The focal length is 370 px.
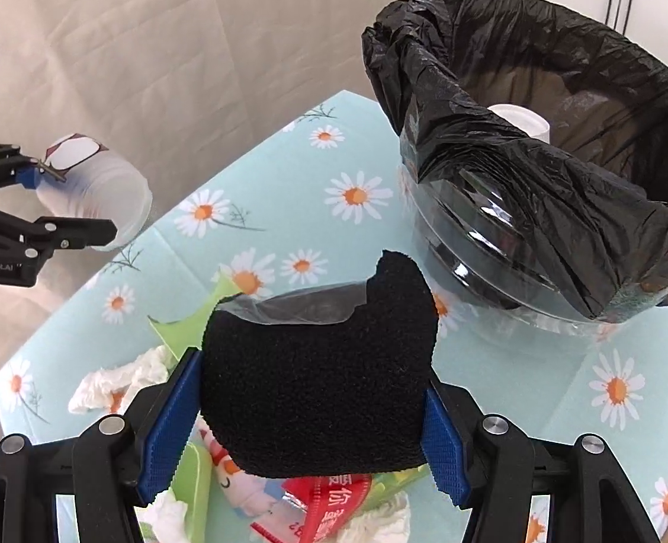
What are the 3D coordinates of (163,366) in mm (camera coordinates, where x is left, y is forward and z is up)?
(125, 244, -71)

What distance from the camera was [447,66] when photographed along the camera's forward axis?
0.215 m

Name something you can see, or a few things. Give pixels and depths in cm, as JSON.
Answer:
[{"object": "black-sleeved cup", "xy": [318, 389], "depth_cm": 9.7}]

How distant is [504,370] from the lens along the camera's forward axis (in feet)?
0.811

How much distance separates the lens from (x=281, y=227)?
0.337 meters

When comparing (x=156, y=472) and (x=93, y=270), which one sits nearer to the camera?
(x=156, y=472)

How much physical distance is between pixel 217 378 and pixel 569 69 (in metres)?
0.352

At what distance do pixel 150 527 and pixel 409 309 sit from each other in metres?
0.234

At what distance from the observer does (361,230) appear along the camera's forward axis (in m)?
0.327

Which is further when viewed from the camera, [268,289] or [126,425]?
[268,289]

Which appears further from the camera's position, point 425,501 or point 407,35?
point 425,501

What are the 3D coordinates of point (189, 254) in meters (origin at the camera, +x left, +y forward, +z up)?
(0.139, 0.331, 0.016)

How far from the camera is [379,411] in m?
0.096

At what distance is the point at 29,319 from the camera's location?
46.0cm

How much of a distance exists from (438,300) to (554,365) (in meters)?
0.112

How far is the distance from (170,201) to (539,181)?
60.8 cm

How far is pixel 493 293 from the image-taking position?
8.22 inches

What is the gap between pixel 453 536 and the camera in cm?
18.9
